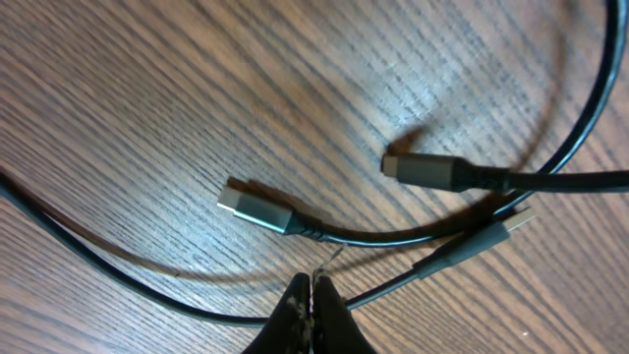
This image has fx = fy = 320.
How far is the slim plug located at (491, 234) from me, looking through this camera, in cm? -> 12.5 cm.
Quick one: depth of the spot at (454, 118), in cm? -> 11.6 cm.
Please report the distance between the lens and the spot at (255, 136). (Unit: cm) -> 11.7 cm.
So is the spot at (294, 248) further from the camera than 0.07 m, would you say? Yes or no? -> Yes.
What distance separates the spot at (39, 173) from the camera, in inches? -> 4.7 in.
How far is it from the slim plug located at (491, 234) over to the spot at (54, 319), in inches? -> 7.7 in.
